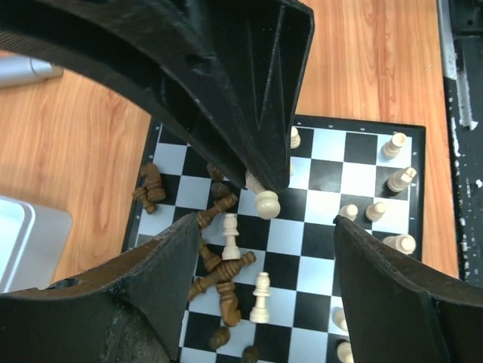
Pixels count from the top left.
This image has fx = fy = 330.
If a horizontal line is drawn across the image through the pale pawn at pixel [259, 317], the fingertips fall above it.
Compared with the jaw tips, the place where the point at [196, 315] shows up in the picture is lower.
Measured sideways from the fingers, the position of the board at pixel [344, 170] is 7 centimetres right.
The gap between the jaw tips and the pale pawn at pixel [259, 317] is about 16 centimetres.
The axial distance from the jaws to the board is 13 centimetres.
